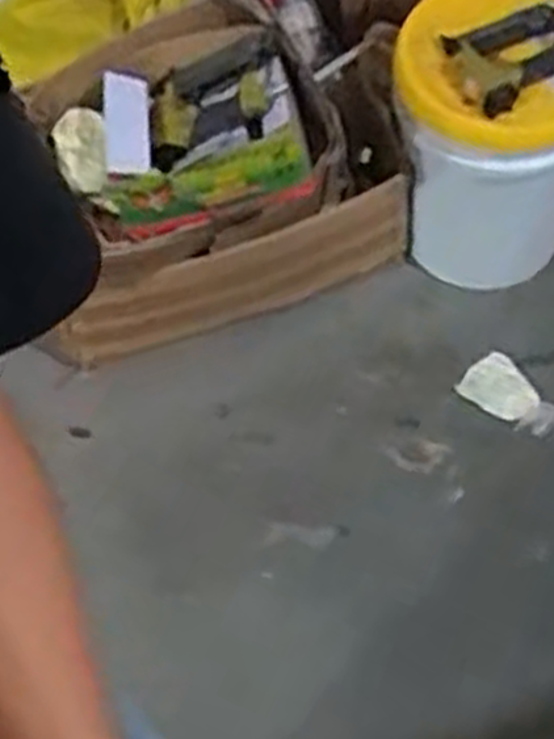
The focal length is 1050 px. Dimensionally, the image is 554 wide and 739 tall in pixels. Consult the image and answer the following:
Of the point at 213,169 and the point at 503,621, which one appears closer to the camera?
the point at 213,169

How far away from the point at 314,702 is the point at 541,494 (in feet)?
1.382

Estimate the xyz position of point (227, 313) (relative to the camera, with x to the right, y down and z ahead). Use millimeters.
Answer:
(-72, -84, 1581)

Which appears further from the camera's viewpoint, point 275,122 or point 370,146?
point 370,146

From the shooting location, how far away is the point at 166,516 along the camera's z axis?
4.644 feet

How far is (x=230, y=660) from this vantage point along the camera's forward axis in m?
1.379

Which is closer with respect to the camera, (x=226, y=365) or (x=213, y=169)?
(x=213, y=169)

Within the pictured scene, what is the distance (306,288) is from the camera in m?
1.554

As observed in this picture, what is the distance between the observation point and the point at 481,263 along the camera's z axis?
1600mm

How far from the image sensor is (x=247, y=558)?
141.9cm

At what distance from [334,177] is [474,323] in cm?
34.4

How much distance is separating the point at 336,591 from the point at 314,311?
0.446m

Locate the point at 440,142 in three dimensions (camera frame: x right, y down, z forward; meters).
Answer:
(0.209, -0.289, 1.339)

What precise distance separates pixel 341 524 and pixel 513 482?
9.83 inches

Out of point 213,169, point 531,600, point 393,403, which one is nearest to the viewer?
point 213,169

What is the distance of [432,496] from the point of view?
4.783ft

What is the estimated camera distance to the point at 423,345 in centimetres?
161.5

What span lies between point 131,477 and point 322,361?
13.36 inches

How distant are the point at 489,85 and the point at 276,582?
707 millimetres

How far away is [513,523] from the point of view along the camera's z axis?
4.661 ft

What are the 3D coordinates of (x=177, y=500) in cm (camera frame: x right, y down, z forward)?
(-13.4, 17.9, 143.7)

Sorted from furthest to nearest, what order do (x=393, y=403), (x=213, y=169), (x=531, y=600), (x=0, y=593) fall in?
(x=393, y=403) > (x=531, y=600) > (x=213, y=169) > (x=0, y=593)

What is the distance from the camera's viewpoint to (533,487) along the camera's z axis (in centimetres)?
145.0
